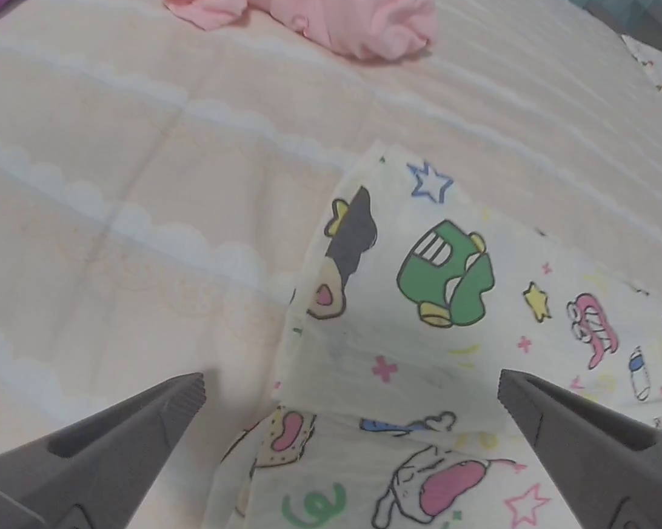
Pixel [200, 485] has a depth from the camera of 100 mm.
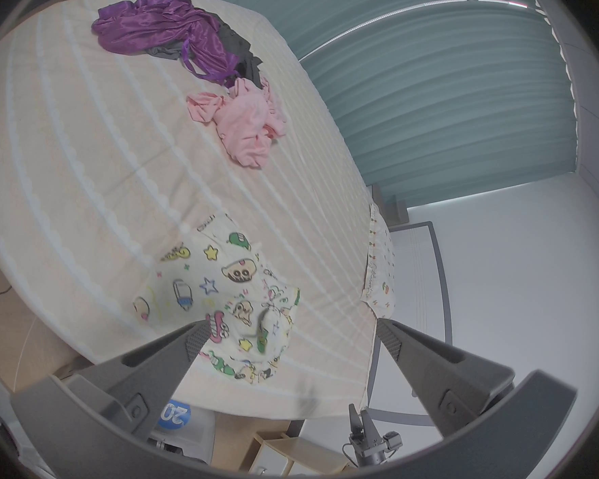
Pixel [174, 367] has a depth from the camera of 55 mm.
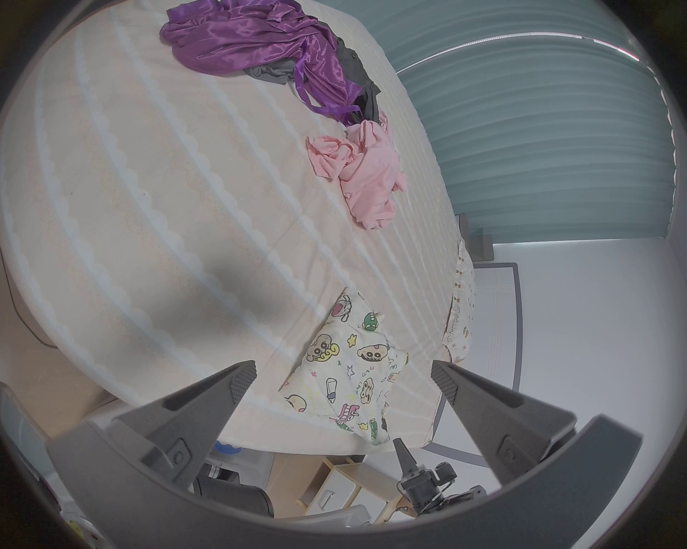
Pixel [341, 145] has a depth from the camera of 292 mm.
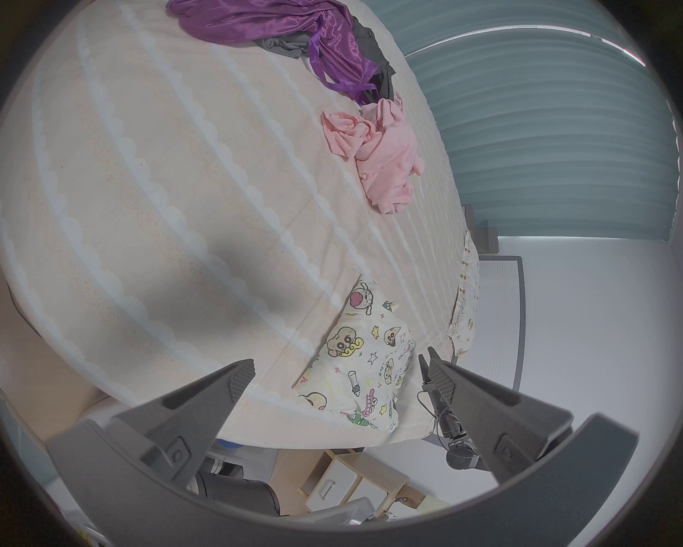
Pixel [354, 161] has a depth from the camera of 293 mm.
